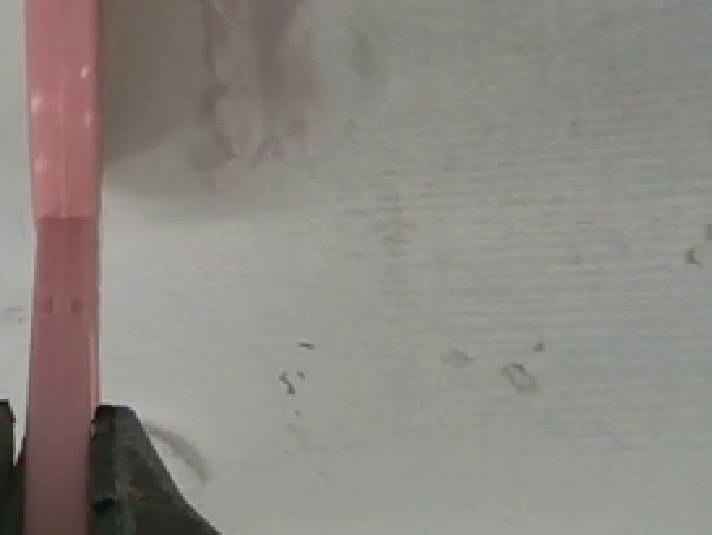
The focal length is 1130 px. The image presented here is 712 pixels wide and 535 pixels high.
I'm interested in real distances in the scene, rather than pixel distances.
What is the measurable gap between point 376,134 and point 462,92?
0.072 feet

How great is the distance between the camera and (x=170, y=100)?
273mm

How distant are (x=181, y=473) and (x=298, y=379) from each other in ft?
0.202

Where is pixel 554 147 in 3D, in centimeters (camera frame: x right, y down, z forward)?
(4.2, -2.7, 26.9)

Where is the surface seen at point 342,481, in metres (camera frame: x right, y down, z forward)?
(-0.005, 0.065, 0.351)

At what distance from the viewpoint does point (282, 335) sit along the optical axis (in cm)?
31.6

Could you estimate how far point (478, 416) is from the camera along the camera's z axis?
32.5 centimetres

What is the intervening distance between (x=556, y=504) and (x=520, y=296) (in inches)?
3.07

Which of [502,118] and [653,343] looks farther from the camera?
[653,343]

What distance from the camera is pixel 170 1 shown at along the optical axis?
257 mm

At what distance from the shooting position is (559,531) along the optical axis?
349 millimetres

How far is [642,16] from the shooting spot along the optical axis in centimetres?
24.9

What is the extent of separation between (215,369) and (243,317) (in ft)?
0.077

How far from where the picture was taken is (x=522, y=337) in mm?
306

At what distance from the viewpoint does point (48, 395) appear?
12.0cm

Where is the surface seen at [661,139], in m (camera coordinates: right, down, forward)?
(0.063, -0.027, 0.265)

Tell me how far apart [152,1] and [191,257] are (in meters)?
0.074

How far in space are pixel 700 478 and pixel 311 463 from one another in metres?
0.105

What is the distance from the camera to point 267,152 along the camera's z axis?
11.00 inches
